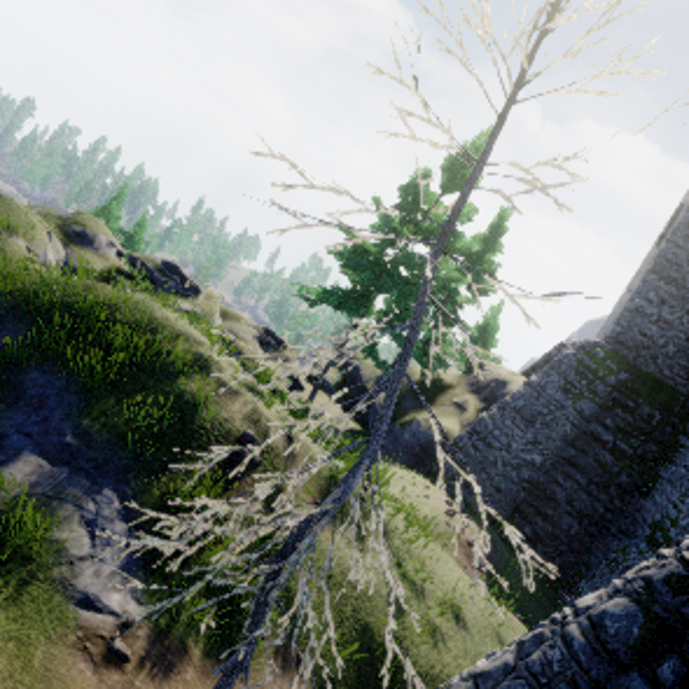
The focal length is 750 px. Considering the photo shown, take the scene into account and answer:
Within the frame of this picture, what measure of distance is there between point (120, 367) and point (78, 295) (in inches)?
111

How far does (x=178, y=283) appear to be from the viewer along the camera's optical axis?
27.1 m

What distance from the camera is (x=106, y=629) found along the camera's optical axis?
8961mm

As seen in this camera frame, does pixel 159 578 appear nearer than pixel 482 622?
Yes

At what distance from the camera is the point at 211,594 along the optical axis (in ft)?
34.5

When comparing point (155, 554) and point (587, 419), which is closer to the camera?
point (155, 554)

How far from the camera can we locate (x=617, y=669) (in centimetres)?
1039

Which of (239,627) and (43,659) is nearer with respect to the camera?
(43,659)

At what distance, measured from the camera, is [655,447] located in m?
29.6

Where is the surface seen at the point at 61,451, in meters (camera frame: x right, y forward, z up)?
(-4.28, 11.07, -1.57)

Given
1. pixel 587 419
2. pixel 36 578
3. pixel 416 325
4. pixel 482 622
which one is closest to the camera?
pixel 416 325

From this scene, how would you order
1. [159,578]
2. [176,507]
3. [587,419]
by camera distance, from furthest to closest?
[587,419] → [176,507] → [159,578]

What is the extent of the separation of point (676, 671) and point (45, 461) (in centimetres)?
820

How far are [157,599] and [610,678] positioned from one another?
217 inches

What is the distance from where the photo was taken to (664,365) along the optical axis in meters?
29.9

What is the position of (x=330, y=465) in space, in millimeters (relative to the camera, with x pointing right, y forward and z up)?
(-421, 15563, -2275)

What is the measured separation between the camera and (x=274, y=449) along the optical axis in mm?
13250

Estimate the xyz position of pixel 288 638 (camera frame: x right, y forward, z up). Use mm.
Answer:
(-916, 11360, -4012)

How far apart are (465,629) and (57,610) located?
9.40 metres

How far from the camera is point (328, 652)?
479 inches

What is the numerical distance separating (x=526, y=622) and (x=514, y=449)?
7323 millimetres

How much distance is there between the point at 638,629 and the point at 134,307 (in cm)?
1009

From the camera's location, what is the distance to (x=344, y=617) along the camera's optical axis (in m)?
12.9
